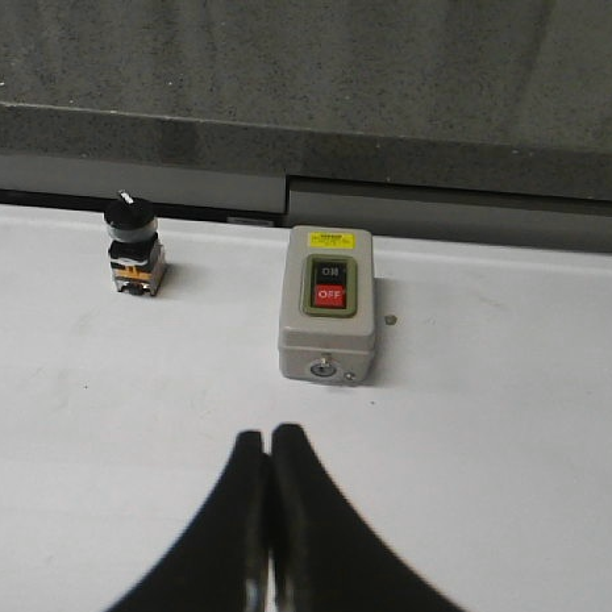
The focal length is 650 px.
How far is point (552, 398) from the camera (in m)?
0.41
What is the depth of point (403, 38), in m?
0.56
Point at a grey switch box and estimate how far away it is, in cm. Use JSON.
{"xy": [328, 325], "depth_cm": 38.6}
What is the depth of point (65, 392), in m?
0.41
